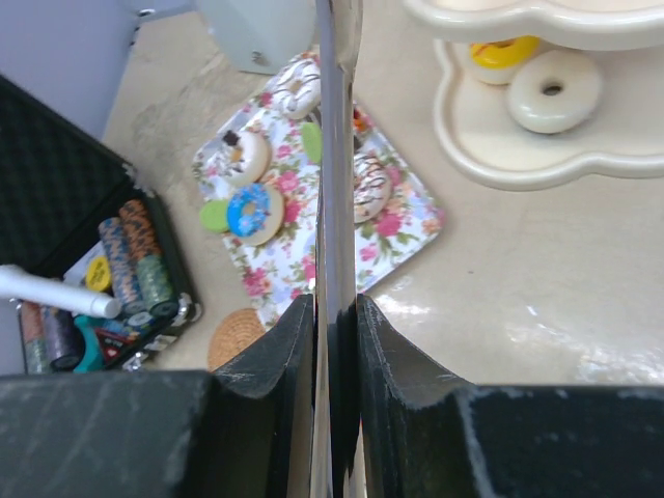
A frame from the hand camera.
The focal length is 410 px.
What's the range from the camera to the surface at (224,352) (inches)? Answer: 17.8 in
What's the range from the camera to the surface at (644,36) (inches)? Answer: 7.8 in
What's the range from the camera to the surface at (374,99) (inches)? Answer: 17.5 in
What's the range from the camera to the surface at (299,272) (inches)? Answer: 17.1 in
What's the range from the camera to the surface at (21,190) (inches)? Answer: 20.5 in
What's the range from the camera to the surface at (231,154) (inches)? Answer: 18.8 in
